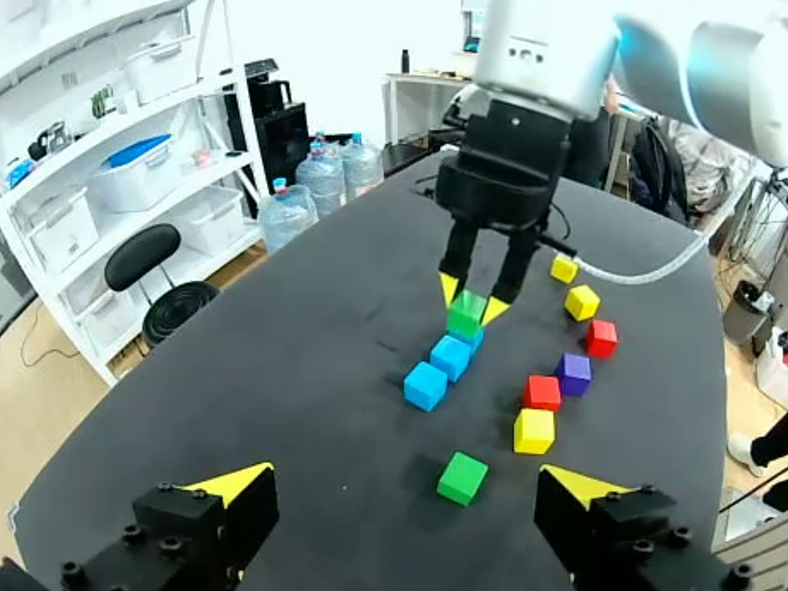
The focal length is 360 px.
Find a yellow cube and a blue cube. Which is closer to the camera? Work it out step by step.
Yellow cube: pixel (535, 425), depth: about 29.7 cm
Blue cube: pixel (425, 386), depth: about 32.9 cm
Compare the depths: 29.7 < 32.9
Closer to the camera: yellow cube
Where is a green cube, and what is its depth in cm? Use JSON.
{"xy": [463, 477], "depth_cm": 27.0}
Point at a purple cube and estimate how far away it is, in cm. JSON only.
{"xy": [573, 369], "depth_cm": 33.6}
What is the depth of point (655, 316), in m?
0.428
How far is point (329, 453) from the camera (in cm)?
31.5
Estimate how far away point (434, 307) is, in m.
0.442
